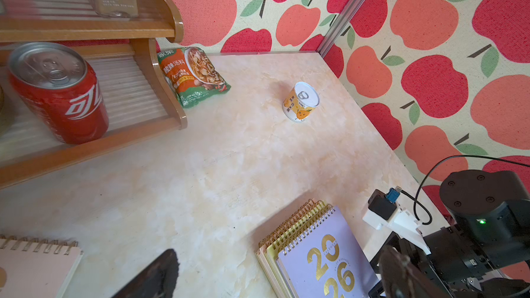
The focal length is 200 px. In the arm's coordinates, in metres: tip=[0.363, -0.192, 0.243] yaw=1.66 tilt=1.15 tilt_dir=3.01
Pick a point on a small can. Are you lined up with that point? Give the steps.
Small can: pixel (301, 101)
Going straight down, the gripper lands at: (199, 283)
Offset right in the picture ≈ 0.149 m
Offset up in the picture ≈ 0.333 m
Picture right, in the arm's axes = (cos(yaw), sin(yaw)) = (cos(1.66), sin(1.66)) = (-0.089, 0.996)
Picture up, in the arm's axes = (-sin(yaw), cos(yaw)) = (-0.996, -0.089)
Move = offset right × picture right + offset up × picture up = 0.149 × (-0.089, 0.996) + 0.333 × (-0.996, -0.089) = (-0.345, 0.119) m
Goal = tip + move = (0.363, -0.192) + (-0.345, 0.119) = (0.018, -0.073) m
Distance to move = √((-0.345)² + 0.119²) = 0.365 m
Lined up (within 0.02 m)? 0.365 ≥ 0.02, so no
